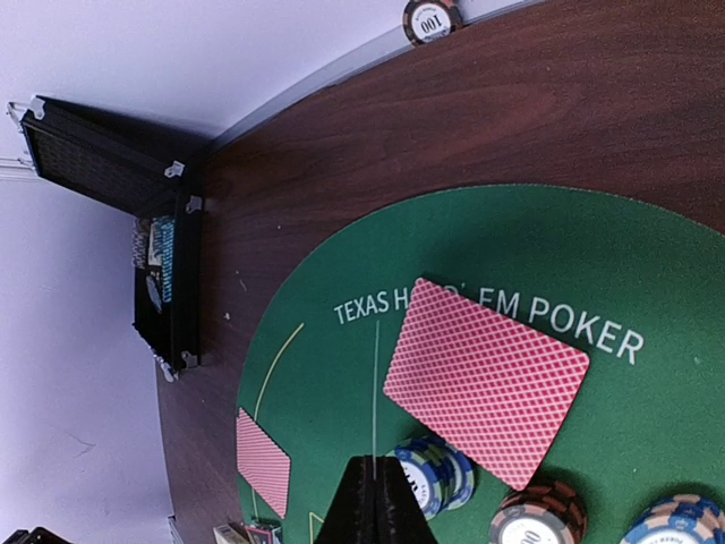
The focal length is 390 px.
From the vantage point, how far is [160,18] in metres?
0.200

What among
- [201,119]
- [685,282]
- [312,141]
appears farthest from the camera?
[201,119]

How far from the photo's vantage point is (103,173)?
43.8 cm

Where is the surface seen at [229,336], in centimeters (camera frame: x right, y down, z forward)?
(-13.4, 6.4, 35.1)

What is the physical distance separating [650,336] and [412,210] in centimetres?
12.2

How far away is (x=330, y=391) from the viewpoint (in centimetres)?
23.2

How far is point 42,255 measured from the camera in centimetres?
51.1

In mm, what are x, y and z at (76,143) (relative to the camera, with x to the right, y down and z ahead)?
(-309, -133, 311)

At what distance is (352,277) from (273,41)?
18.7cm

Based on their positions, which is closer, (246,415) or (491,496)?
(491,496)

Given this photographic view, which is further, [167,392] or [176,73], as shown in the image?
[167,392]

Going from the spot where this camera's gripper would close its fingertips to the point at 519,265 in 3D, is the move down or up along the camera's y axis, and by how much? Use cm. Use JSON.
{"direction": "up", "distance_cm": 5.6}

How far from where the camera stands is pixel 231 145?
370 millimetres

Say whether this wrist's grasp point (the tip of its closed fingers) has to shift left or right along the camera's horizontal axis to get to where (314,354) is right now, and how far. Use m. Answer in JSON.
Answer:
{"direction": "left", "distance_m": 0.036}

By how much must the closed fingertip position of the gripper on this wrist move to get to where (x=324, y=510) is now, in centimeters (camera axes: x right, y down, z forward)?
(-3.2, 11.5, 14.2)

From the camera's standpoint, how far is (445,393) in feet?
0.539

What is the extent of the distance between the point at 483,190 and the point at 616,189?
58 millimetres

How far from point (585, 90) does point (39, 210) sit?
0.768 m

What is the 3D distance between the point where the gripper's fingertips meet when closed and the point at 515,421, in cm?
7.3

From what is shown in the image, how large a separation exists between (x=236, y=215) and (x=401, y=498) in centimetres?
32.1

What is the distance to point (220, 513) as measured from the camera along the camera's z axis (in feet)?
1.304

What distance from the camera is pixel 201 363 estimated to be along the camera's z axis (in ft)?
1.364

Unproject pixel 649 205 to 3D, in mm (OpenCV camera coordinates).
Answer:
(98, -22, 108)

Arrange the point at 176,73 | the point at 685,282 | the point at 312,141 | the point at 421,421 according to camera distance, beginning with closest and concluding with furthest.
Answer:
the point at 685,282, the point at 421,421, the point at 312,141, the point at 176,73

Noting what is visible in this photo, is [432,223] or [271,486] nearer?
[432,223]

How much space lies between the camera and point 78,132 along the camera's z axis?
30.7 centimetres

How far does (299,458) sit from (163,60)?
33.5 centimetres
